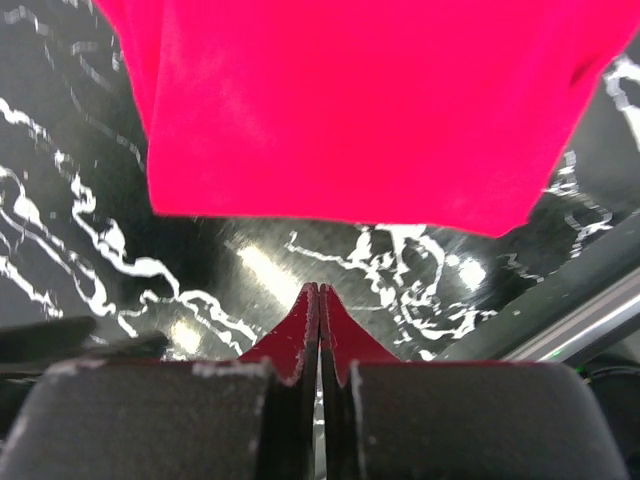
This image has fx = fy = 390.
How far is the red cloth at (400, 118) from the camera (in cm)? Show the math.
True span ≈ 23.5 cm
Edges: (142, 118), (578, 118)
Span in the image = 578 − 142 = 436 px
Distance = focal length × true span / span in the image = 390 × 23.5 / 436 = 21.0 cm
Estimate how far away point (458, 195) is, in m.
0.201
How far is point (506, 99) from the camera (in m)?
0.185
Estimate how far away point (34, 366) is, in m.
0.159
